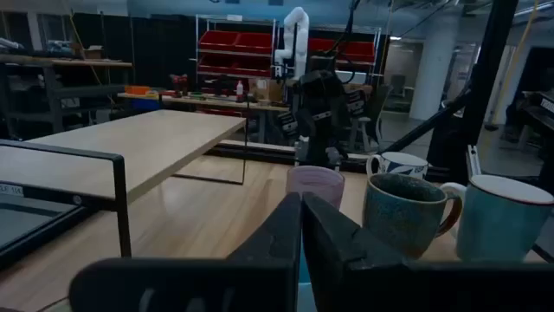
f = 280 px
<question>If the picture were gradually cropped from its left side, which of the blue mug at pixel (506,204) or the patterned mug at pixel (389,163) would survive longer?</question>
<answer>The blue mug.</answer>
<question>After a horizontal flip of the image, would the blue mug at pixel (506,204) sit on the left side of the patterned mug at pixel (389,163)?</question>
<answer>Yes.</answer>
